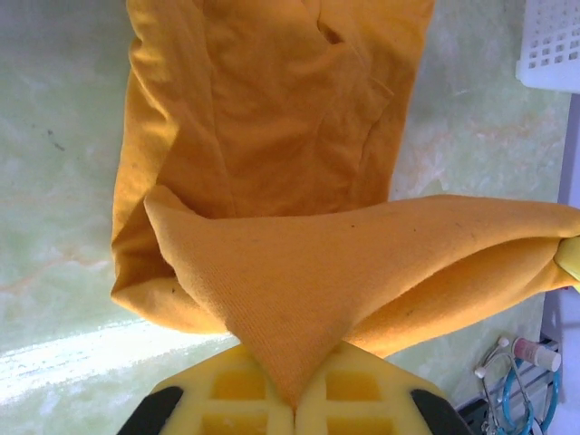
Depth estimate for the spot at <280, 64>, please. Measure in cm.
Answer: 23.5 cm or so.
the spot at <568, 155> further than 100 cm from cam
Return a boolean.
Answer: false
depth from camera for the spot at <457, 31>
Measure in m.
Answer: I'd estimate 0.343 m.
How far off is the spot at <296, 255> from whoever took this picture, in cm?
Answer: It's 9.7 cm away.
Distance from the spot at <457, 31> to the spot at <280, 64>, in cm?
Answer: approx 21.6 cm
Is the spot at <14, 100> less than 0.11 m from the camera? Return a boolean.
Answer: false
